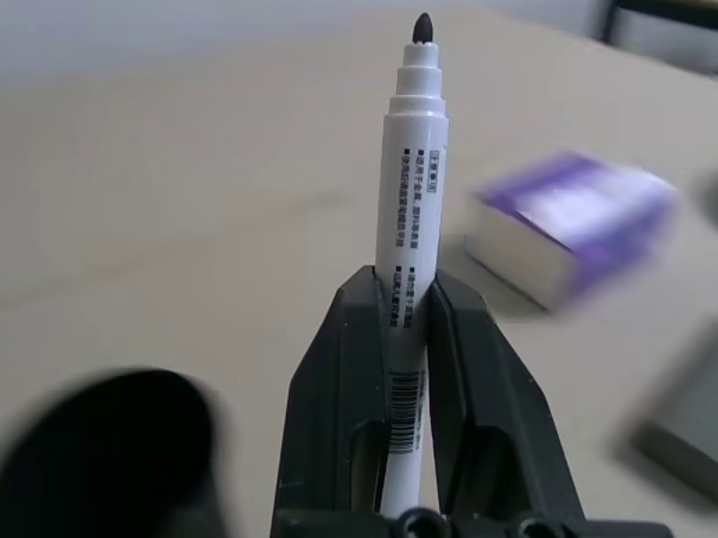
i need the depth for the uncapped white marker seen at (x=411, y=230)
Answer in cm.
I'd say 12.1 cm.
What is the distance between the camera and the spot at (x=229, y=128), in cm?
66.0 cm, roughly.
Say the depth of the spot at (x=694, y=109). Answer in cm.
About 64.9 cm.
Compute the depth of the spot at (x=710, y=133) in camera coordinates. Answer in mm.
604 mm.
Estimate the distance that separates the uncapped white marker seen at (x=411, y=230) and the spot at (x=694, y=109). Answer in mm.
My estimate is 681 mm.
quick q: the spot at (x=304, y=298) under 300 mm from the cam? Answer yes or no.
No.
